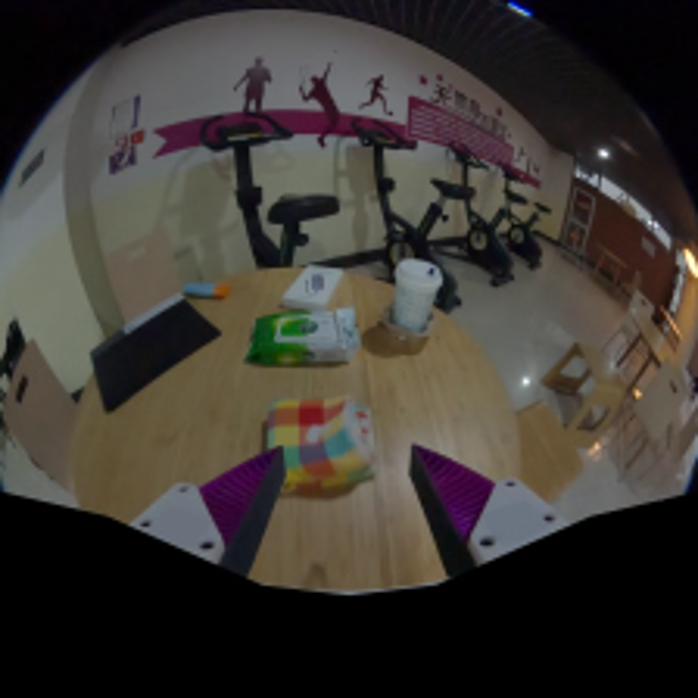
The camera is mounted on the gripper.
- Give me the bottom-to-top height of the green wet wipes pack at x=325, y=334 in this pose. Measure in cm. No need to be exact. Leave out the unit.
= 5
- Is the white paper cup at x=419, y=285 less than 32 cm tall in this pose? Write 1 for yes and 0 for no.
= 1
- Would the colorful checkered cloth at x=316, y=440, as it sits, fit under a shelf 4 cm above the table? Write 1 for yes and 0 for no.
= 0
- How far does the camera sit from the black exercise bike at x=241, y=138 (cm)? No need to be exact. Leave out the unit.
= 101
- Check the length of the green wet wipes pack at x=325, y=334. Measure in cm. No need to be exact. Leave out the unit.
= 20
